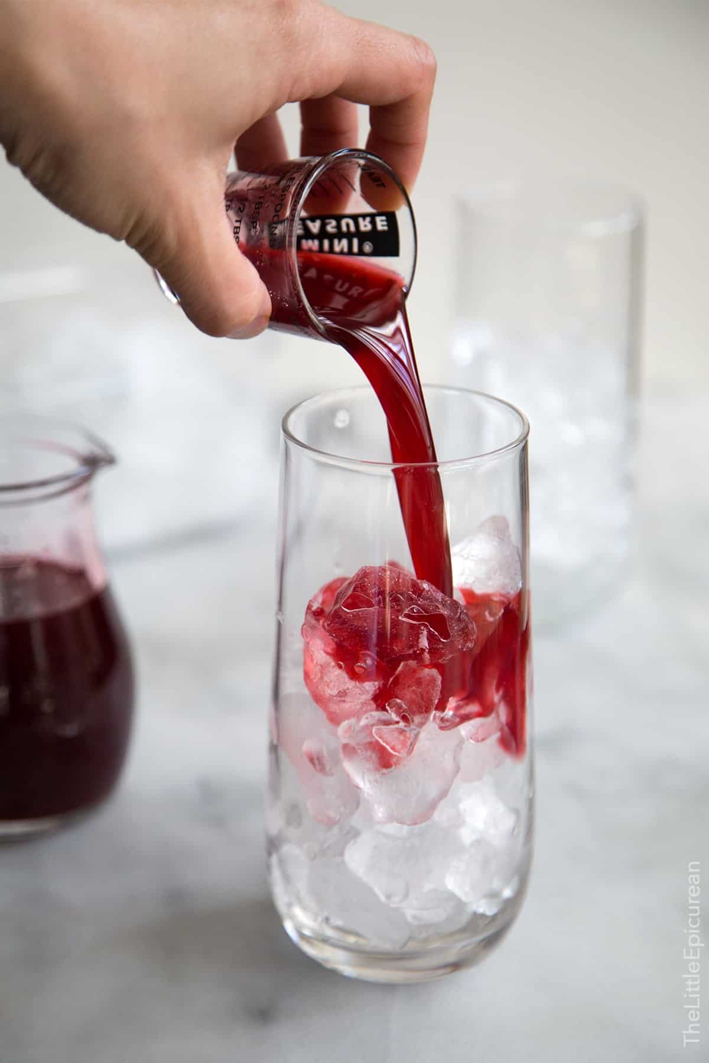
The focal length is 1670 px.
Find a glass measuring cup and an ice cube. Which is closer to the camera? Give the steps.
Glass measuring cup: at (322, 235), depth ~ 41.7 cm
Ice cube: at (397, 618), depth ~ 37.4 cm
Compare the depths: 37.4 < 41.7
Answer: ice cube
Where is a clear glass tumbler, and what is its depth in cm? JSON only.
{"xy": [400, 693], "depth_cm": 37.7}
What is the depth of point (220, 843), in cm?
47.1
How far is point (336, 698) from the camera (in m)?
0.38
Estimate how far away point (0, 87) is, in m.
0.34
